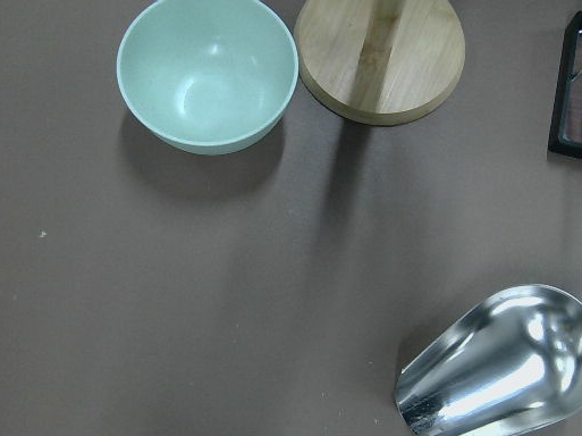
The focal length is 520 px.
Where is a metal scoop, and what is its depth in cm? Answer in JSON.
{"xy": [506, 369], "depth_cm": 38.0}
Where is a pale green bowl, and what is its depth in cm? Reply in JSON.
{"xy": [207, 69], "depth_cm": 43.8}
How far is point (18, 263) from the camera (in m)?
0.41
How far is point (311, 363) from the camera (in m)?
0.40
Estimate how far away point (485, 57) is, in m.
0.47
